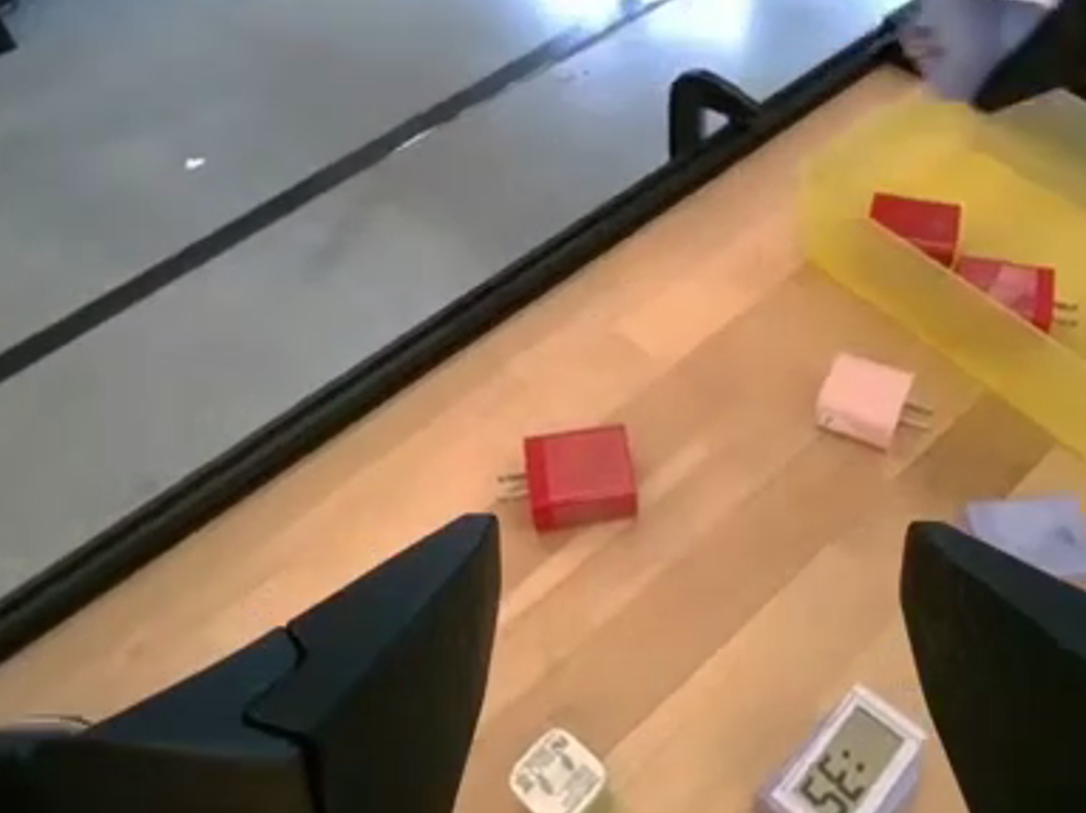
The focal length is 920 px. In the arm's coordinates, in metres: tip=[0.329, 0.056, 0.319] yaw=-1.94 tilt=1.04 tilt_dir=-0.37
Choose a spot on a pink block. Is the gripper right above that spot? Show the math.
Pink block: pixel (866, 392)
Going straight down, the gripper lands: below the picture
Offset right in the picture ≈ 0.125 m
Offset up in the picture ≈ 0.264 m
Picture right, in the arm's axes = (cos(yaw), sin(yaw)) = (cos(-1.94), sin(-1.94)) = (-0.361, -0.933)
Picture up, in the arm's axes = (-sin(yaw), cos(yaw)) = (0.933, -0.361)
Move = offset right × picture right + offset up × picture up = 0.125 × (-0.361, -0.933) + 0.264 × (0.933, -0.361) = (0.201, -0.212) m
Goal = tip + move = (0.329, 0.056) + (0.201, -0.212) = (0.530, -0.156) m
Length of the move = √(0.201² + (-0.212)²) = 0.292 m
Lined up (within 0.02 m)? 0.292 ≥ 0.02, so no
